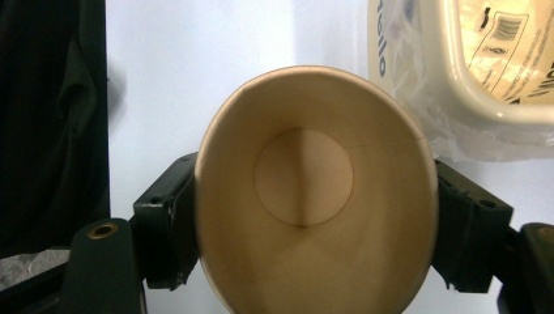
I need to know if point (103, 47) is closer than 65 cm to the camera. yes
